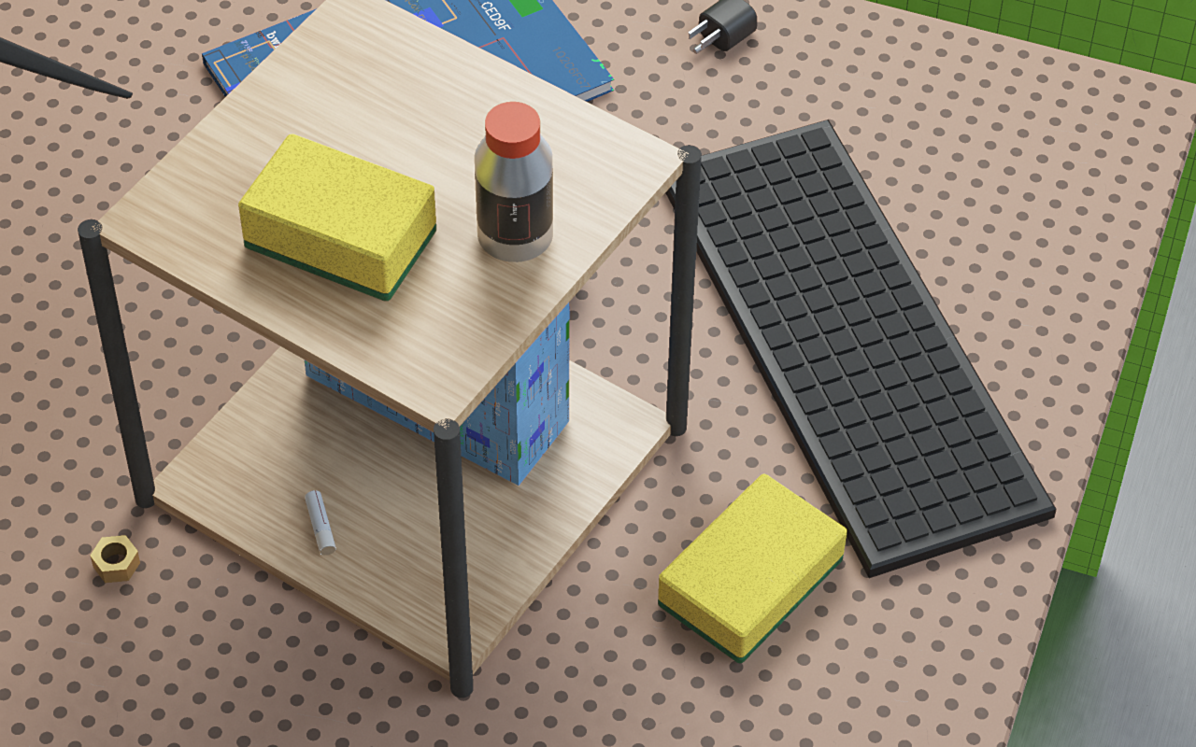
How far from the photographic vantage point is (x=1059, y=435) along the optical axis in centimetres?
186.8

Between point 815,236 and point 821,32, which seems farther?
point 821,32

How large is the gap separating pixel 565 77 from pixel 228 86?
240 mm

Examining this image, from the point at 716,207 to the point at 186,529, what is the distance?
1.407 ft

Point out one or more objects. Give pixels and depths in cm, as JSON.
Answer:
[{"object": "sponge", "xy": [751, 568], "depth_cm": 176.4}, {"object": "nut", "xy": [109, 550], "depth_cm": 180.1}]

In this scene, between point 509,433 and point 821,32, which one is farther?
point 821,32

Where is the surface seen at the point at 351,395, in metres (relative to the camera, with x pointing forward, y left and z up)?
(1.864, 0.161, -0.014)

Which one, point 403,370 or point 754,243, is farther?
point 754,243

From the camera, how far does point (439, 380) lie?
1.555 metres

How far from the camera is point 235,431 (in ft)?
6.078

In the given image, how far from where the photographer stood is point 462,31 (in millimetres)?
2070

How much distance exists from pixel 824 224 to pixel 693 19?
22.8cm

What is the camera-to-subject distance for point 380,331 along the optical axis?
5.169 ft

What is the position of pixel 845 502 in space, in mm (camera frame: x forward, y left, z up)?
(1818, -157, -82)

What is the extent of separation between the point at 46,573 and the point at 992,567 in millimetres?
596

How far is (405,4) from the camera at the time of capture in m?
2.086

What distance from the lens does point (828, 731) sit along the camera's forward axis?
5.683 ft

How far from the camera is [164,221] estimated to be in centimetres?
162.3
